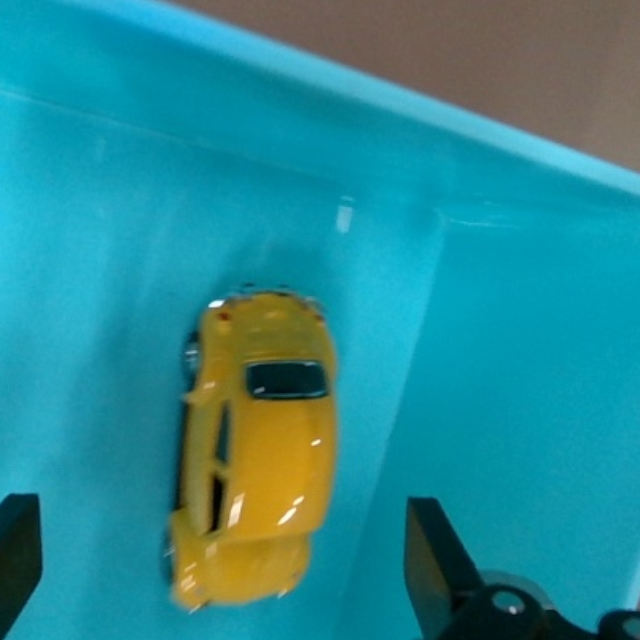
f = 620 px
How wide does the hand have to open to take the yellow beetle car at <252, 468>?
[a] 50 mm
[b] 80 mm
a

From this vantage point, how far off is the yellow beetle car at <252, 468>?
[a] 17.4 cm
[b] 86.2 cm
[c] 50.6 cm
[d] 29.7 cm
a

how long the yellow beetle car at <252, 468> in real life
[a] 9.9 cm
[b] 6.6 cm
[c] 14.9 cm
a

